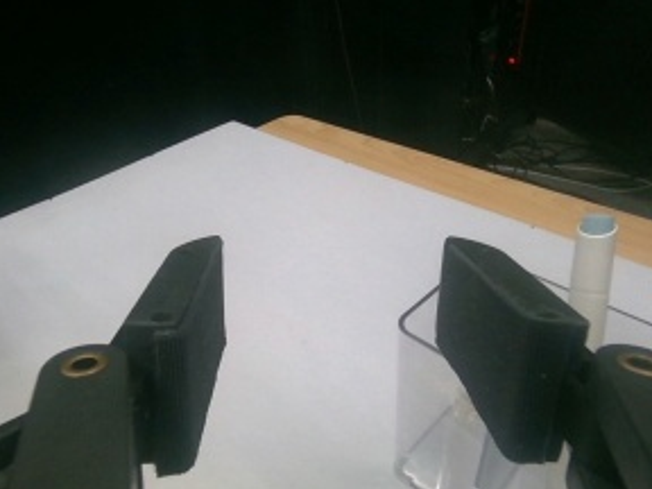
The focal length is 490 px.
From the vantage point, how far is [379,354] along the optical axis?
1.024 ft

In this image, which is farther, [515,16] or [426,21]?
[515,16]

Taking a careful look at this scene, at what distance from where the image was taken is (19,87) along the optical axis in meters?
0.757

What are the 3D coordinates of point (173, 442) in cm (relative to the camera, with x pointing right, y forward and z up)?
(-2.2, 7.0, -2.9)

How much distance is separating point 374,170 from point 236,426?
1.144ft

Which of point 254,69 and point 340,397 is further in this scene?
point 254,69

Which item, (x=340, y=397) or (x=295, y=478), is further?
(x=340, y=397)

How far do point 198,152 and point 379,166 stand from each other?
213mm

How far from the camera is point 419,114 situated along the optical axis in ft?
5.572

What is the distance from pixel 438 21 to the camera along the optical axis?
1526mm

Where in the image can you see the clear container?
(469, 424)

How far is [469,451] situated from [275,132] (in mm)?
529

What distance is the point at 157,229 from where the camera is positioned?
441 mm

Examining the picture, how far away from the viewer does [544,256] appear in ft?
1.259

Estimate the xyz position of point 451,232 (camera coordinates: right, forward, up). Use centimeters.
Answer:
(10.2, 41.7, 1.0)

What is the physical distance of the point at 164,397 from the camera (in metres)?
0.068

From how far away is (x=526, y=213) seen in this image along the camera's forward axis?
46.4 cm

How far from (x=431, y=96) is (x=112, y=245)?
4.677 ft
